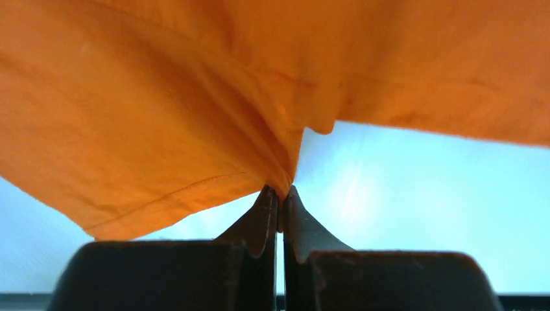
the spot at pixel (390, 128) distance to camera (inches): 5.3
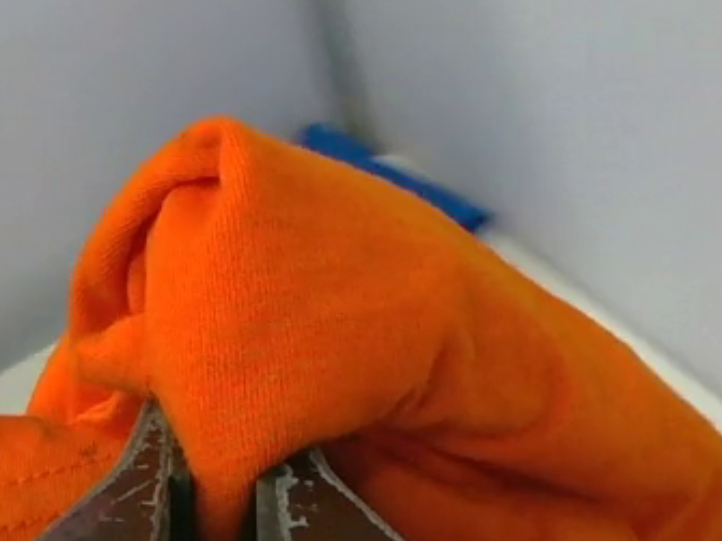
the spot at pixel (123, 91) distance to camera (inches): 34.1
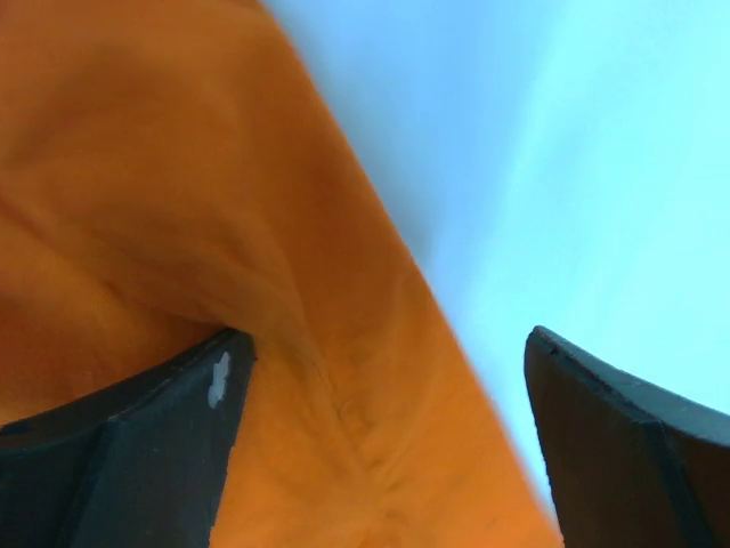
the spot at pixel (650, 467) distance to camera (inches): 2.9
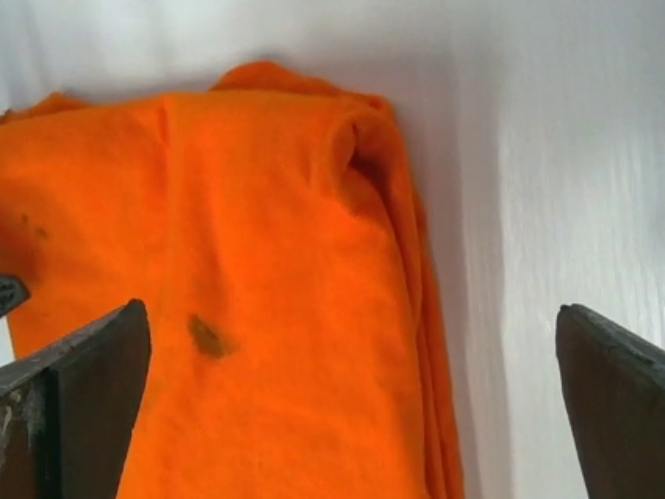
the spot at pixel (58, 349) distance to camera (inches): 4.6
